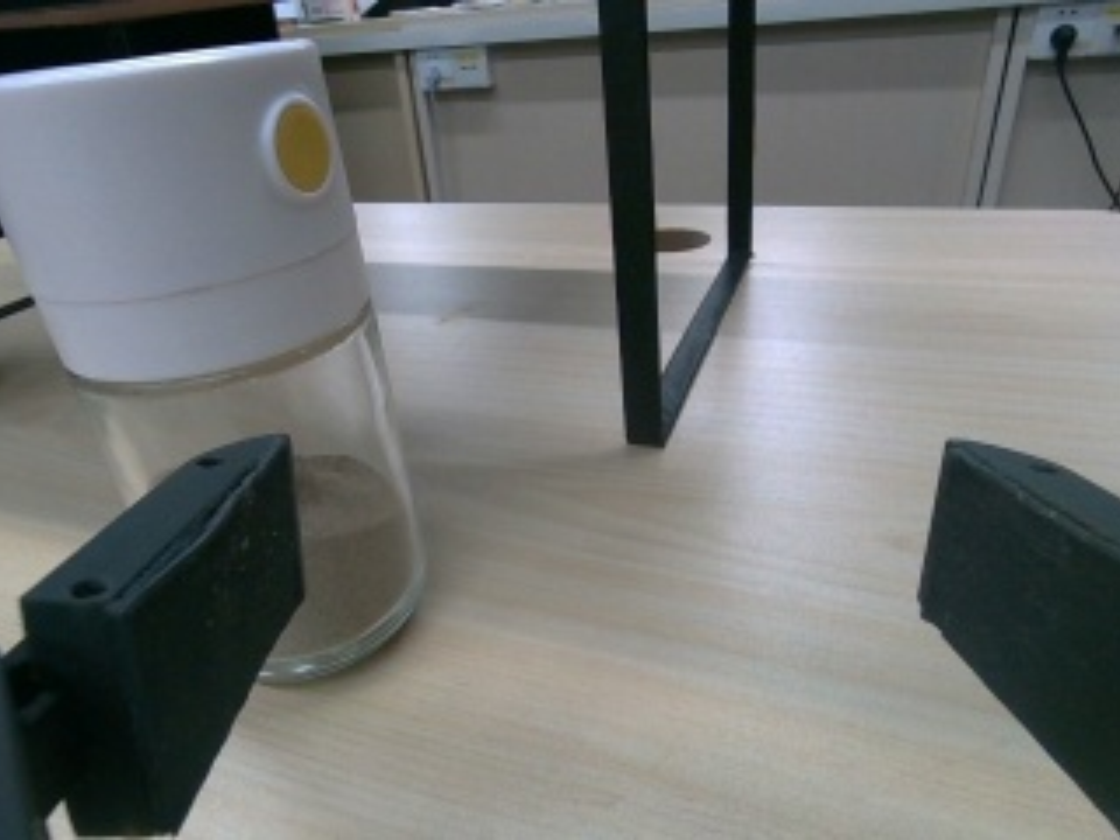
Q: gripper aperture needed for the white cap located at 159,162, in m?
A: 0.071 meters.
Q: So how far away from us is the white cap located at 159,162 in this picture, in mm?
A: 148 millimeters.
